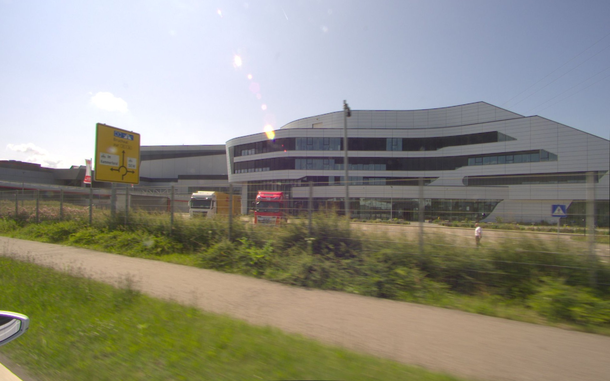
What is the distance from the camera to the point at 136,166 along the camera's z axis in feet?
47.4

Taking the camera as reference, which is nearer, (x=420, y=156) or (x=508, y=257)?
(x=508, y=257)

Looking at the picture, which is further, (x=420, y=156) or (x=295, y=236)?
(x=420, y=156)

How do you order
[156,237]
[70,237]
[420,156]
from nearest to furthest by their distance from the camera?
[156,237] → [70,237] → [420,156]

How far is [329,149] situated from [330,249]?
202ft

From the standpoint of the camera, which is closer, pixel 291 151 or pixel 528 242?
pixel 528 242

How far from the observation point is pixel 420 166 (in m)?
65.8

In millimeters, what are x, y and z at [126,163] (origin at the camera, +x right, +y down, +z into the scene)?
(-7998, -1399, 13981)

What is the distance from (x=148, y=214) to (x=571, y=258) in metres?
12.1

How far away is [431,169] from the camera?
65321 mm

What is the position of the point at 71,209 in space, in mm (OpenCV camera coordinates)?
(-10171, 542, 13546)

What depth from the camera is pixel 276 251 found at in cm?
728

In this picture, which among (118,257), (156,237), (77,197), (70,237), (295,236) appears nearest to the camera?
(295,236)

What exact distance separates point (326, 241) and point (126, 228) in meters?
7.62

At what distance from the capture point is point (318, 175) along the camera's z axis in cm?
6708

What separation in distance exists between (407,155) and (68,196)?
6214cm

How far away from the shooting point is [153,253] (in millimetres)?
8678

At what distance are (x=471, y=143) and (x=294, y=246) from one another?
6460 cm

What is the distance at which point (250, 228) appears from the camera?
8462 mm

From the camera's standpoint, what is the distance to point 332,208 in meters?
7.09

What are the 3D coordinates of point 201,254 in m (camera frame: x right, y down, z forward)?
(-2.63, 1.42, 7.89)

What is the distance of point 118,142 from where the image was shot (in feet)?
44.6

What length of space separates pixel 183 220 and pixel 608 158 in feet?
215
